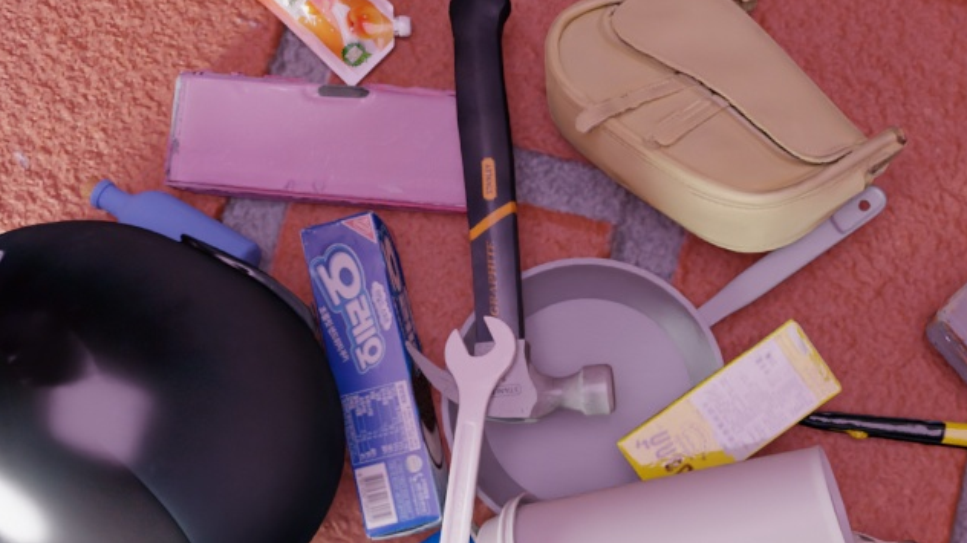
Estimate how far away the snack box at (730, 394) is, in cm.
96.4
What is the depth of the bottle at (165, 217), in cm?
100.8
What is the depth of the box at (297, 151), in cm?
102.4
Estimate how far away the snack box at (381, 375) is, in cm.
99.1
